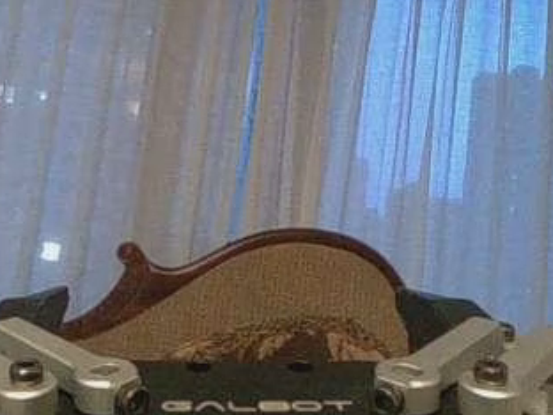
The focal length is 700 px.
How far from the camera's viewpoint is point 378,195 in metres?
2.665

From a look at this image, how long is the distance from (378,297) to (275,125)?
93.3cm

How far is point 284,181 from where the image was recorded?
2626 millimetres

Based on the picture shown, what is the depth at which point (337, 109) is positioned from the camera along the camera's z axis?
104.88 inches

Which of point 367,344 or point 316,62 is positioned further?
point 316,62

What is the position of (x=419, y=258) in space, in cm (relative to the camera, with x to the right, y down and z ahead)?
(52.1, 18.1, 266.6)

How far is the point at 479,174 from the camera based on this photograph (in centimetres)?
269.8

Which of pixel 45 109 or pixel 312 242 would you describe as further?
pixel 45 109

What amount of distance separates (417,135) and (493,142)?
0.287m

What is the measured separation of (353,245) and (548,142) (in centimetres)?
115.8

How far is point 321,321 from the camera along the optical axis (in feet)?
5.605

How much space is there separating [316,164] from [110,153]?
773mm

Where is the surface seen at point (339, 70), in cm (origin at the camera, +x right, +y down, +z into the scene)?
(24.0, -53.1, 267.1)

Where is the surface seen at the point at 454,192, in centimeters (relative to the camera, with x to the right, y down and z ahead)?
(66.1, -6.2, 268.9)

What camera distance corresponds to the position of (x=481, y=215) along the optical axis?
8.823ft

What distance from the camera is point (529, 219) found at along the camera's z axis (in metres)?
2.696

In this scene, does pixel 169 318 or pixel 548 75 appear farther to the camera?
pixel 548 75

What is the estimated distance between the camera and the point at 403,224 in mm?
2667

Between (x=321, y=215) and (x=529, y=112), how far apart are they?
887 mm

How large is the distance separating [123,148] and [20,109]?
0.419 metres

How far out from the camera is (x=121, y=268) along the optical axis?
2.520 meters
